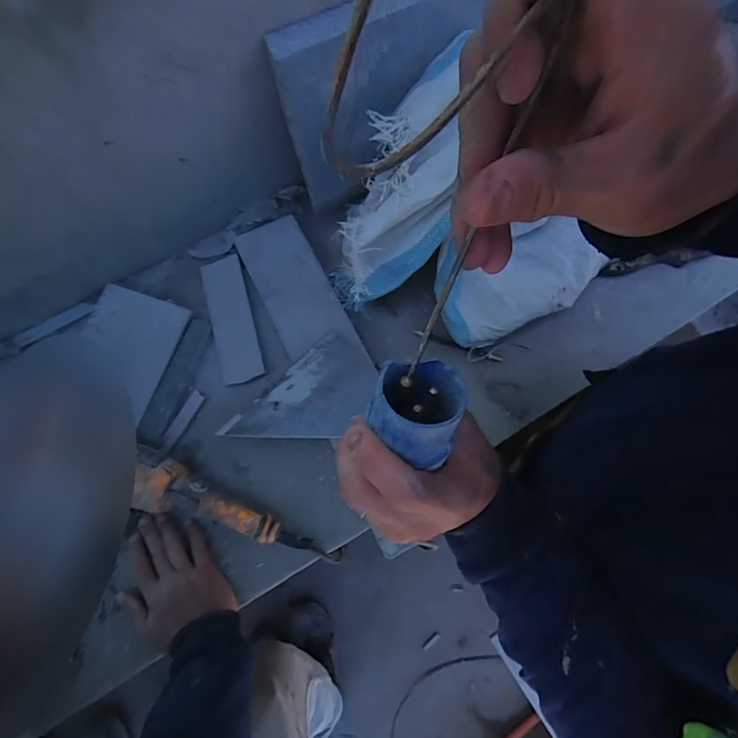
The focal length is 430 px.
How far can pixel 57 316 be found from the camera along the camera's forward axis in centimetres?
58.9

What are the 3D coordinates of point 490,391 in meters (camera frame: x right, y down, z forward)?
(0.165, 0.030, 0.583)

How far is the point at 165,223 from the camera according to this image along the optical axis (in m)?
0.555

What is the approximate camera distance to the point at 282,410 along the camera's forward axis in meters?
0.529

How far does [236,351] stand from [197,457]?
14.6 centimetres

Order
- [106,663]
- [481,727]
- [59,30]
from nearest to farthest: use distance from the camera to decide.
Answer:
[59,30] < [106,663] < [481,727]

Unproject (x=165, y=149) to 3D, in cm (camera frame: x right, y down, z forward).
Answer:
(-22.7, -24.5, 47.9)

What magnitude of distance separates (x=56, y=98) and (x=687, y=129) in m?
0.487

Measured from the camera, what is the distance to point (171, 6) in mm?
370

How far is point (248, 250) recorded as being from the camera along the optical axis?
61.1 cm

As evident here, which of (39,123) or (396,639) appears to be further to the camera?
(396,639)

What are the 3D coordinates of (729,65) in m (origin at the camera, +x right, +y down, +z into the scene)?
(0.103, -0.086, 0.122)

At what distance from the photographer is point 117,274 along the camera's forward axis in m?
0.595

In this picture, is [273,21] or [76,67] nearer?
[76,67]

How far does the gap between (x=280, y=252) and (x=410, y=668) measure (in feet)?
3.658

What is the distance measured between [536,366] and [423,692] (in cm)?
99.4

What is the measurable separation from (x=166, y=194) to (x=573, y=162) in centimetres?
51.6

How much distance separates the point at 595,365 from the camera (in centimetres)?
59.5

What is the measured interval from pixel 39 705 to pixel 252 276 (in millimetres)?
541

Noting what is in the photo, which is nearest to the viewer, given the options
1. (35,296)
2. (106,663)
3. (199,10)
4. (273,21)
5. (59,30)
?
(59,30)

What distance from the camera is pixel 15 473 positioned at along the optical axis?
48.1cm

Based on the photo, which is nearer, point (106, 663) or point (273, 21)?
point (273, 21)

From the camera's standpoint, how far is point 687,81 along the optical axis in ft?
0.405
